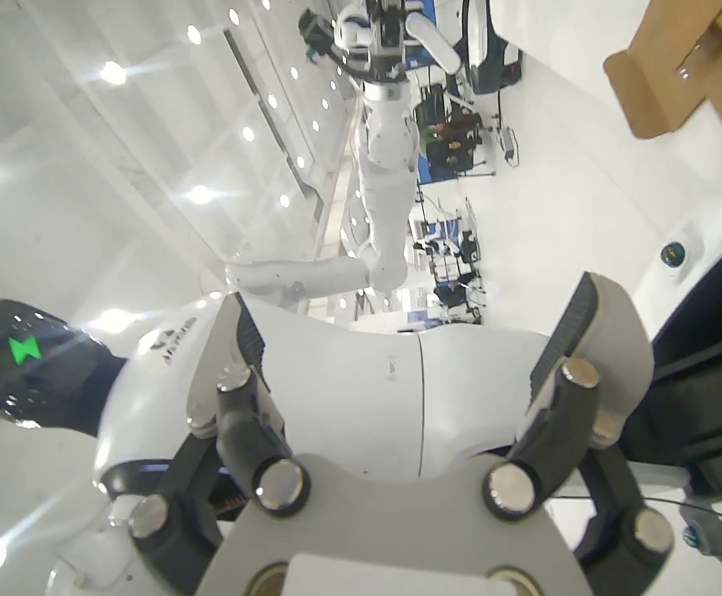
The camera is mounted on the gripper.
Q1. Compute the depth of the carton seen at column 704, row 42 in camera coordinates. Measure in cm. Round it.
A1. Maybe 13 centimeters.

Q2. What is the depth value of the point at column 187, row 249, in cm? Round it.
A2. 514 centimeters.

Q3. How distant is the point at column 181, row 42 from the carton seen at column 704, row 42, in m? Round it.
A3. My estimate is 6.54 meters.

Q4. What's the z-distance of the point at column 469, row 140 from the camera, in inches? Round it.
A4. Its depth is about 162 inches.

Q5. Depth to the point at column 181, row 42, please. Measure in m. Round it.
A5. 4.56 meters, roughly.

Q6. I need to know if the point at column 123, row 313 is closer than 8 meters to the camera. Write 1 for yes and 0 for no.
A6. 1

